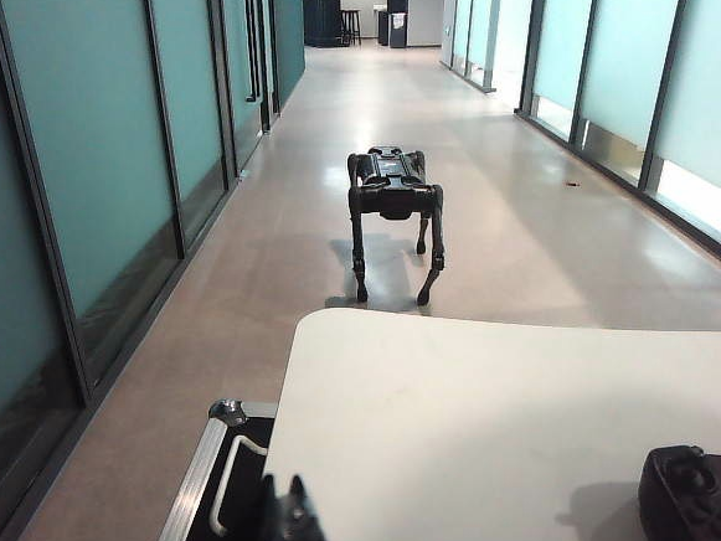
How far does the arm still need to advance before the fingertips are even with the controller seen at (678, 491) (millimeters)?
Approx. 175 millimeters
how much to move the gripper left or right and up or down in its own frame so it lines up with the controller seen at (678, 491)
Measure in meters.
Right by 0.218 meters and down by 0.207 meters
